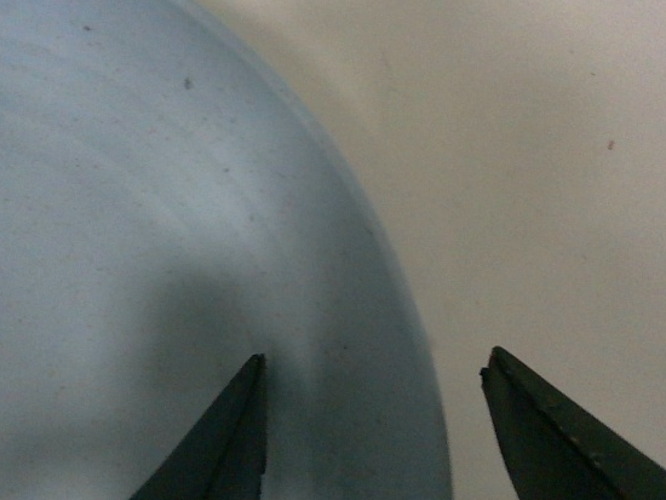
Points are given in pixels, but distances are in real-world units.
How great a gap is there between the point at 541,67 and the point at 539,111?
0.012 m

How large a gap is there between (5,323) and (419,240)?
0.295 ft

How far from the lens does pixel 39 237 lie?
0.320ft

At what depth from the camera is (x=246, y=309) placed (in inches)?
3.93

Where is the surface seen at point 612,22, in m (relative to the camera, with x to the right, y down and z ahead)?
(0.072, -0.059, 0.127)

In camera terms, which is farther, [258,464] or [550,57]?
[550,57]

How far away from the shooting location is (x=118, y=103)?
0.097 m

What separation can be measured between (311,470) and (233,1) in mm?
106

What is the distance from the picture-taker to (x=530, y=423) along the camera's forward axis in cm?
8.2

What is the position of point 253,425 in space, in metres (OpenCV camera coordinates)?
(-0.014, 0.031, 0.084)

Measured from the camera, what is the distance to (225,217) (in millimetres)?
99

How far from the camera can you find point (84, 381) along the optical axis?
0.311ft

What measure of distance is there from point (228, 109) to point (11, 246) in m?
0.053

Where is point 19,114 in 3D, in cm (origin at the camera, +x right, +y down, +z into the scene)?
(-6.6, -2.9, 9.9)

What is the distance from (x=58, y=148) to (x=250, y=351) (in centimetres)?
5.9

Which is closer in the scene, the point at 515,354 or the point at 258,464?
the point at 258,464

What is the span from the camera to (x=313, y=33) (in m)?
0.116

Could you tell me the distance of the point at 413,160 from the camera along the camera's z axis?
0.115m

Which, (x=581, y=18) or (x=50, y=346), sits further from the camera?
(x=581, y=18)

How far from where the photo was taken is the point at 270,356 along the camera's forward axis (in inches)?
3.89

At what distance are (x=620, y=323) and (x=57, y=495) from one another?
5.05 inches
